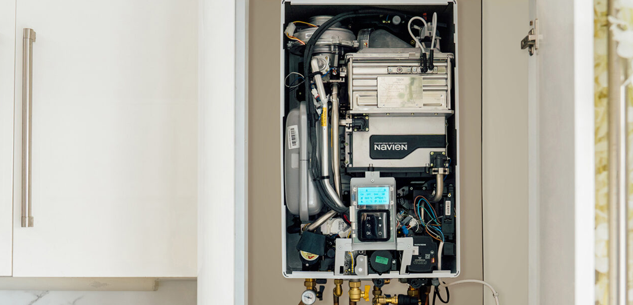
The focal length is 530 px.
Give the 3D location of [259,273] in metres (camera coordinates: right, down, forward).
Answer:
(-0.18, 0.38, 1.67)

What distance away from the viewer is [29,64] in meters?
1.23

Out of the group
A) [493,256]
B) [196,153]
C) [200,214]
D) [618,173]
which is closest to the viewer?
[618,173]

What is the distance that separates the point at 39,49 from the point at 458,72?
0.97 meters

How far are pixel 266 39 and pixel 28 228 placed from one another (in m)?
0.86

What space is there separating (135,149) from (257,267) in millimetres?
617

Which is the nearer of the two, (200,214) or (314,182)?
(200,214)

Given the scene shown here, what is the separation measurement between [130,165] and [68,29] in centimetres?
34

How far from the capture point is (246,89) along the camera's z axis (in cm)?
103

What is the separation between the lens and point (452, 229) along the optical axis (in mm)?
1348

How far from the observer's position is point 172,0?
1.25 meters

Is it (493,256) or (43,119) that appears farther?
(493,256)

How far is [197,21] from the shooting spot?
4.08 ft

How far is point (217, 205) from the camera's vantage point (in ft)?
2.99

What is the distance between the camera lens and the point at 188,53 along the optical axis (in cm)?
123

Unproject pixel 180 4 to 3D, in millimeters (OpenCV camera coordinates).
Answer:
(-310, -337, 1243)

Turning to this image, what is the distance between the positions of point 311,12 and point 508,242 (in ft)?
2.93

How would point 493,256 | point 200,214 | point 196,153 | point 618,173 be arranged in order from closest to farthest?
point 618,173
point 200,214
point 196,153
point 493,256

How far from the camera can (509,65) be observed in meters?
1.62

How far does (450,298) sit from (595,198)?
3.32ft

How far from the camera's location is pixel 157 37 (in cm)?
124

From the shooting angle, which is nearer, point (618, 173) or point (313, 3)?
point (618, 173)

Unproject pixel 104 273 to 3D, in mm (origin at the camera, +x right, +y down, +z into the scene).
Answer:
(-483, 278, 1218)
